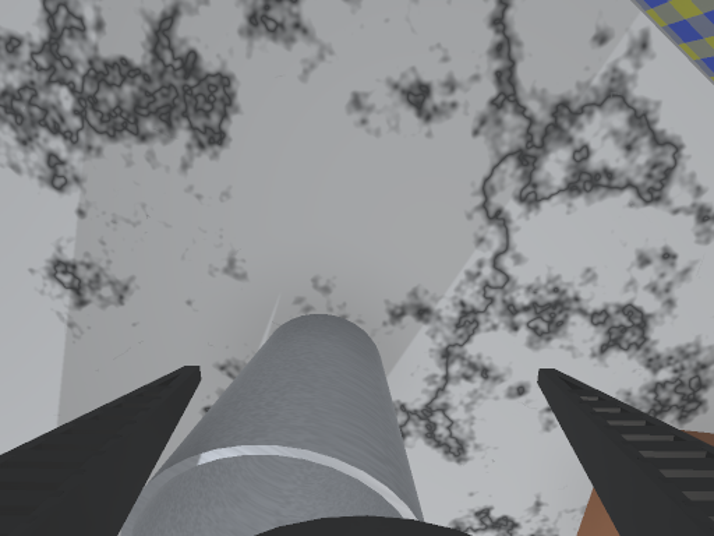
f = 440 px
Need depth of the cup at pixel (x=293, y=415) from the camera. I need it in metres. 0.123 m.
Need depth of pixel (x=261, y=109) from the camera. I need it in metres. 0.185 m.
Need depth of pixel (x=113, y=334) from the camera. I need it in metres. 0.224 m.
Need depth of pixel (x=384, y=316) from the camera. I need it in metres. 0.214 m.
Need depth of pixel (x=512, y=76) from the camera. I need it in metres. 0.177 m.
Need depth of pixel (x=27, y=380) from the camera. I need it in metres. 0.235 m.
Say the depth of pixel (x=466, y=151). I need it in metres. 0.187 m.
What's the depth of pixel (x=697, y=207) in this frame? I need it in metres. 0.190 m.
